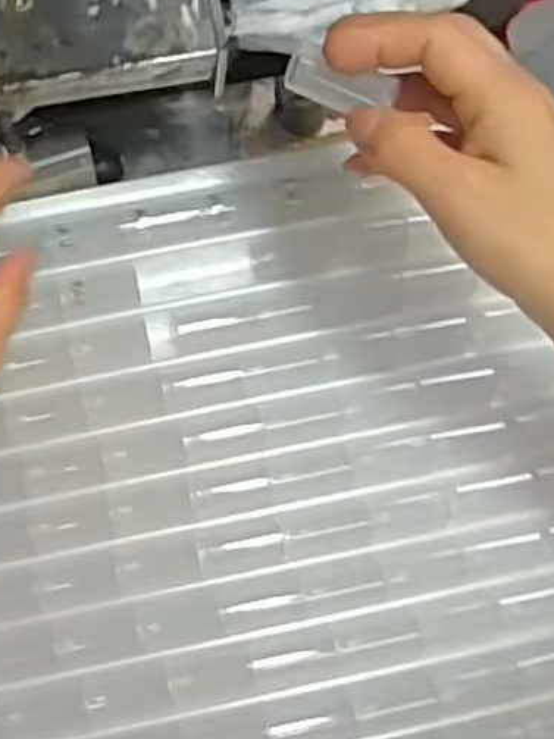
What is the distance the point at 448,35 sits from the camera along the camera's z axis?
0.30 m

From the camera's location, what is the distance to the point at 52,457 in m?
0.40

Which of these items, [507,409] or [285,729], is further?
[507,409]

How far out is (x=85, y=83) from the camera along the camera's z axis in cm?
35.1

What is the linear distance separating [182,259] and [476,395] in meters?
0.16

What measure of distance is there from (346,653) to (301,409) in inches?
4.41

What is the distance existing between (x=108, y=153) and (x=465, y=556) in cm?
26.0

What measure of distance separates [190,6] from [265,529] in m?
0.23

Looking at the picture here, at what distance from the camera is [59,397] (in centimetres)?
40.4

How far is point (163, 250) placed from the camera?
429 mm

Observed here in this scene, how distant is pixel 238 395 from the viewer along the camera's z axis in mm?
415

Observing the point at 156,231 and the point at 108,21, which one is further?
the point at 156,231

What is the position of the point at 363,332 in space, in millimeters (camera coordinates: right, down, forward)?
(40, -17, 434)

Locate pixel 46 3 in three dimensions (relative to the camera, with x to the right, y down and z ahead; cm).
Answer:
(-9.5, -14.9, 34.9)

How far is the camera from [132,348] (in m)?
0.42

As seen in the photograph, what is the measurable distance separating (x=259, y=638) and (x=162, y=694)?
0.164 feet

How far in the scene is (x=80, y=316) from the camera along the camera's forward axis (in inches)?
16.37

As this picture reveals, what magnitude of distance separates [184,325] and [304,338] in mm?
59

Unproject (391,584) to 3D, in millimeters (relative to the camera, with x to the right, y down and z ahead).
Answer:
(50, 98, 403)

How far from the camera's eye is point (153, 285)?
42.7 cm
